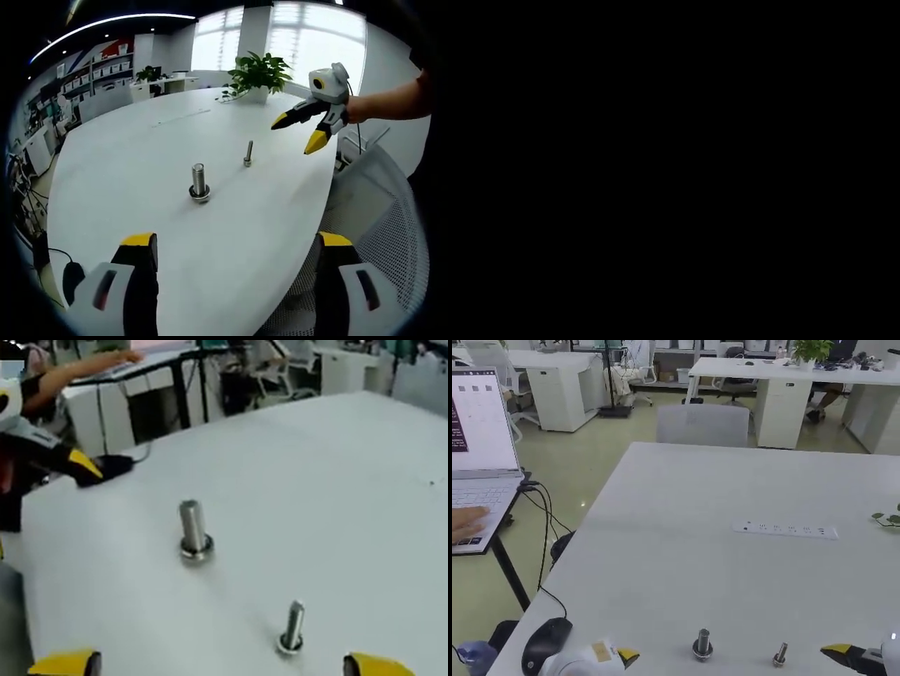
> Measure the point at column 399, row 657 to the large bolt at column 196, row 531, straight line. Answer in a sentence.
The large bolt at column 196, row 531 lies at a distance from the point at column 399, row 657 of about 220 millimeters.
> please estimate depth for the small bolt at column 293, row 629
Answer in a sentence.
Measured from the camera, the small bolt at column 293, row 629 is 182 millimeters away.
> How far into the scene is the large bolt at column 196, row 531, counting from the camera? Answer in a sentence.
Measured from the camera, the large bolt at column 196, row 531 is 274 millimeters away.
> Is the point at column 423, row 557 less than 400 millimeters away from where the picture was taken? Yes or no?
Yes.
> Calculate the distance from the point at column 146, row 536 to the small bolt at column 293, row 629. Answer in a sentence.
Taking depth into account, the point at column 146, row 536 and the small bolt at column 293, row 629 are 218 millimeters apart.
